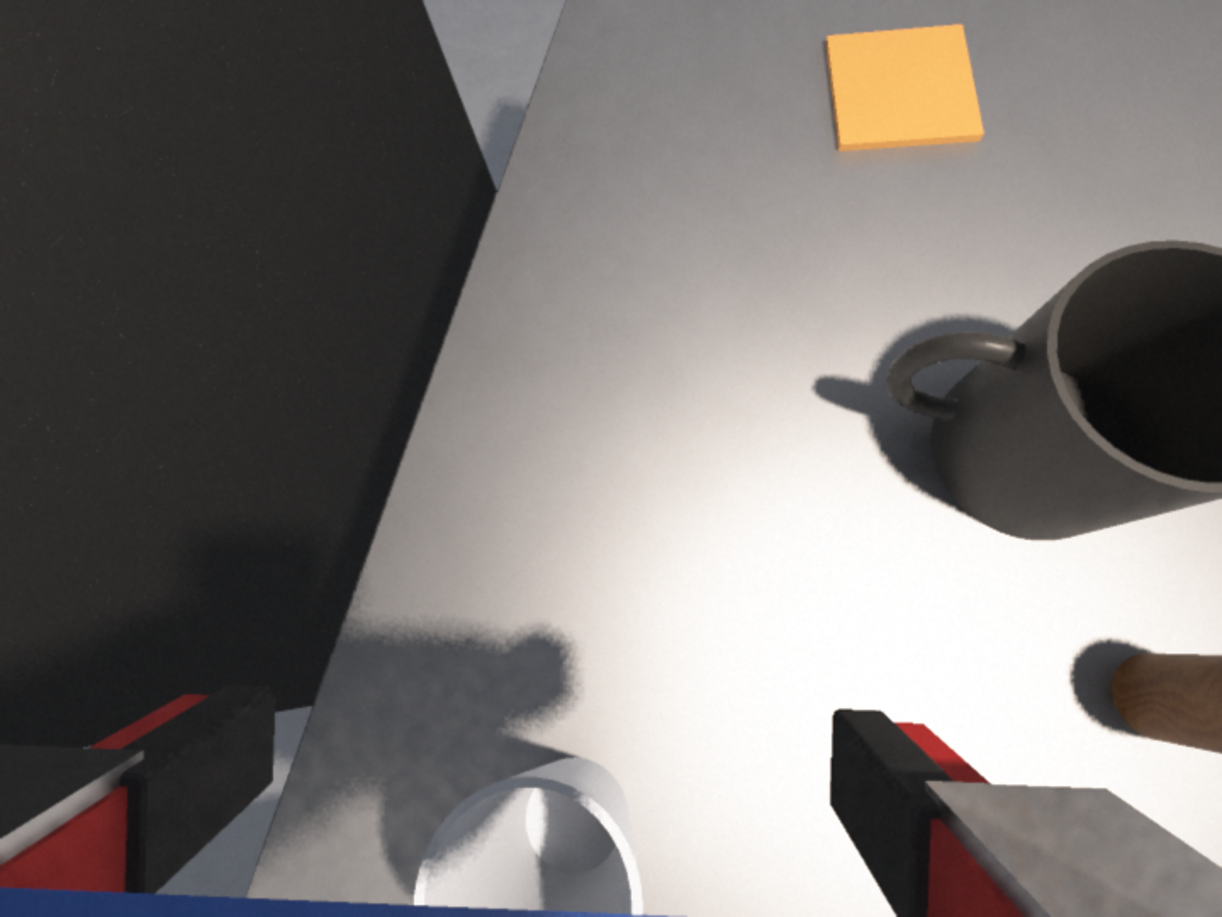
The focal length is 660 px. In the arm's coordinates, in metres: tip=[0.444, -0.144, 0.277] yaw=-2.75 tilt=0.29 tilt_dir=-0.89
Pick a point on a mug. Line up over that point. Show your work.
Mug: pixel (1117, 379)
Where the gripper would land: (628, 678)
Gap right in the image ~ 0.222 m
Gap up in the image ~ 0.139 m
Image right, in the arm's axes = (cos(yaw), sin(yaw)) = (cos(-2.75), sin(-2.75)) = (-0.924, -0.382)
Image up, in the arm's axes = (-sin(yaw), cos(yaw)) = (0.382, -0.924)
Move = gap right * image right + gap up * image up = 0.222 * (-0.924, -0.382) + 0.139 * (0.382, -0.924) = (-0.152, -0.213) m
Goal = tip + move = (0.444, -0.144) + (-0.152, -0.213) = (0.292, -0.357) m
Length of the move = sqrt((-0.152)**2 + (-0.213)**2) = 0.262 m
Already lined up (within 0.02 m)? 0.262 >= 0.02, so no
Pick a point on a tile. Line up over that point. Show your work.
Tile: pixel (902, 89)
Where the gripper would land: (628, 678)
Gap right in the image ~ 0.146 m
Gap up in the image ~ 0.320 m
Image right, in the arm's axes = (cos(yaw), sin(yaw)) = (cos(-2.75), sin(-2.75)) = (-0.924, -0.382)
Image up, in the arm's axes = (-sin(yaw), cos(yaw)) = (0.382, -0.924)
Move = gap right * image right + gap up * image up = 0.146 * (-0.924, -0.382) + 0.320 * (0.382, -0.924) = (-0.013, -0.351) m
Goal = tip + move = (0.444, -0.144) + (-0.013, -0.351) = (0.431, -0.495) m
Length of the move = sqrt((-0.013)**2 + (-0.351)**2) = 0.351 m
Already lined up (within 0.02 m)? 0.351 >= 0.02, so no
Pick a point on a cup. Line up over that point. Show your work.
Cup: pixel (537, 846)
Where the gripper would land: (628, 678)
Gap right in the image ~ -0.038 m
Gap up in the image ~ -0.070 m
Image right, in the arm's axes = (cos(yaw), sin(yaw)) = (cos(-2.75), sin(-2.75)) = (-0.924, -0.382)
Image up, in the arm's axes = (-sin(yaw), cos(yaw)) = (0.382, -0.924)
Move = gap right * image right + gap up * image up = -0.038 * (-0.924, -0.382) + (-0.070) * (0.382, -0.924) = (0.008, 0.079) m
Goal = tip + move = (0.444, -0.144) + (0.008, 0.079) = (0.452, -0.065) m
Length of the move = sqrt(0.008**2 + 0.079**2) = 0.079 m
Already lined up (within 0.02 m)? 0.079 >= 0.02, so no
